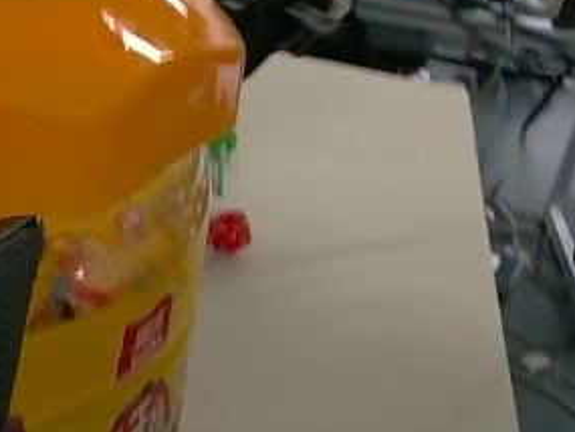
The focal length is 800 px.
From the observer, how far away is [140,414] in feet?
0.559

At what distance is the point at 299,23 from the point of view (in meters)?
0.452

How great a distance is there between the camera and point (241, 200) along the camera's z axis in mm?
552

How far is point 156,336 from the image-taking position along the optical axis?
0.168m
